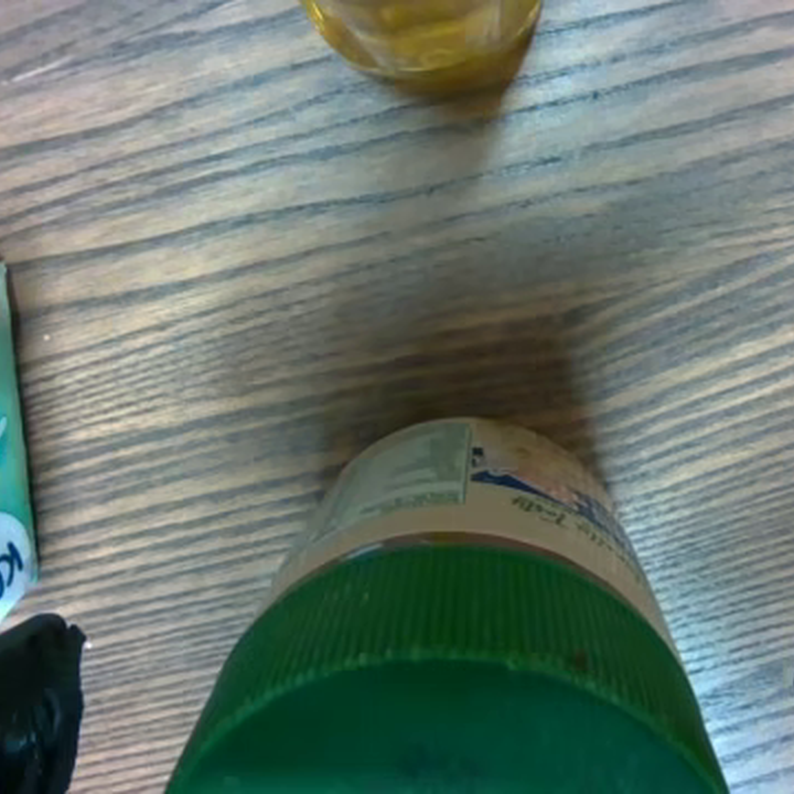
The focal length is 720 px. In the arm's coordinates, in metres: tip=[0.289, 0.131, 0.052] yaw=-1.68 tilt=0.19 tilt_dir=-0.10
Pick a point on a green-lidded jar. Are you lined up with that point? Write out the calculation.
Green-lidded jar: pixel (453, 662)
Where the gripper would land: (460, 489)
Offset right in the image ≈ -0.001 m
Offset up in the image ≈ 0.016 m (as if seen from straight overhead; perspective puts the point's pixel below the landing spot)
Image right, in the arm's axes = (cos(yaw), sin(yaw)) = (cos(-1.68), sin(-1.68)) = (-0.109, -0.994)
Image up, in the arm's axes = (-sin(yaw), cos(yaw)) = (0.994, -0.109)
Move = offset right * image right + offset up * image up = -0.001 * (-0.109, -0.994) + 0.016 * (0.994, -0.109) = (0.016, -0.001) m
Target = tip + move = (0.289, 0.131) + (0.016, -0.001) = (0.305, 0.130) m
Length of the move = sqrt(0.016^2 + (-0.001)^2) = 0.016 m
Lined up (within 0.02 m)? 0.016 < 0.02, so yes
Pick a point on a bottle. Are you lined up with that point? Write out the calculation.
Bottle: pixel (444, 45)
Where the gripper would land: (460, 489)
Offset right in the image ≈ -0.003 m
Offset up in the image ≈ 0.084 m
Image right, in the arm's axes = (cos(yaw), sin(yaw)) = (cos(-1.68), sin(-1.68)) = (-0.109, -0.994)
Image up, in the arm's axes = (-sin(yaw), cos(yaw)) = (0.994, -0.109)
Move = offset right * image right + offset up * image up = -0.003 * (-0.109, -0.994) + 0.084 * (0.994, -0.109) = (0.084, -0.006) m
Target = tip + move = (0.289, 0.131) + (0.084, -0.006) = (0.373, 0.125) m
Length of the move = sqrt(0.084^2 + (-0.006)^2) = 0.084 m
Lined up (within 0.02 m)? 0.084 >= 0.02, so no
